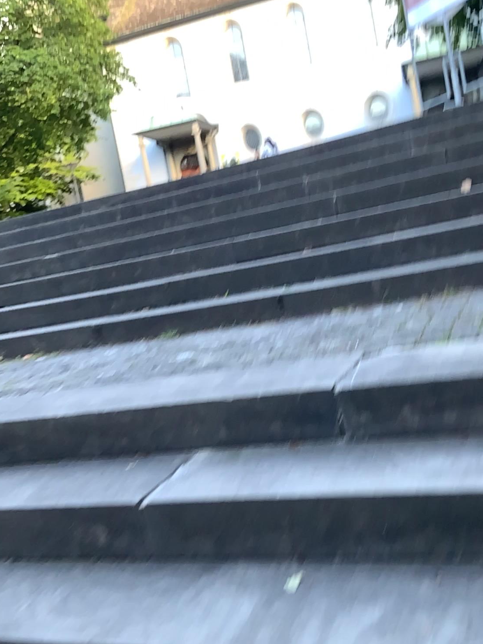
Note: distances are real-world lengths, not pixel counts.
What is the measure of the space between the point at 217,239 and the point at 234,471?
286 centimetres

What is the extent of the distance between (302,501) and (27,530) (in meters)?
0.74

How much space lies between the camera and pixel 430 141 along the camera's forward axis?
4705 millimetres

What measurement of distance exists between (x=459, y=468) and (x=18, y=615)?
1029 mm

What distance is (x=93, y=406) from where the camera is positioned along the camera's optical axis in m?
2.25

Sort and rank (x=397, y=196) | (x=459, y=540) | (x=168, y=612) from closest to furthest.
(x=459, y=540)
(x=168, y=612)
(x=397, y=196)

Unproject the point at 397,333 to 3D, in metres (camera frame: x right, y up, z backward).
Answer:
(0.59, -0.05, -2.63)

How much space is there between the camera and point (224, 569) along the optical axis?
1.59m

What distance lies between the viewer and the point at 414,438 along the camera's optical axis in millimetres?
1703

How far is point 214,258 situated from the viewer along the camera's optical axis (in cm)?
429

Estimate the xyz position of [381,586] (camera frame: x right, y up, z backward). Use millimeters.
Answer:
(274, -517, -1392)

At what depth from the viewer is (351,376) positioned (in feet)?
6.16

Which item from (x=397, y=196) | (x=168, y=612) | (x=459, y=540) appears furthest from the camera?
(x=397, y=196)

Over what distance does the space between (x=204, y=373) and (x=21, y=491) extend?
0.74 metres

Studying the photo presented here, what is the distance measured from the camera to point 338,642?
1259 mm

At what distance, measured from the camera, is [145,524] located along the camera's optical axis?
65.5 inches

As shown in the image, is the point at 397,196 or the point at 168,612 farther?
the point at 397,196

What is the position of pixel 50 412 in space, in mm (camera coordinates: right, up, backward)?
(-619, -294, -2299)

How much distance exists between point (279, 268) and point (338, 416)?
2094mm

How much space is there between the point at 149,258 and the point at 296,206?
1.04 meters

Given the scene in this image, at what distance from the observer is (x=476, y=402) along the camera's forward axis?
1.63 metres

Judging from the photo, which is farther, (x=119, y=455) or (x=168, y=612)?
(x=119, y=455)
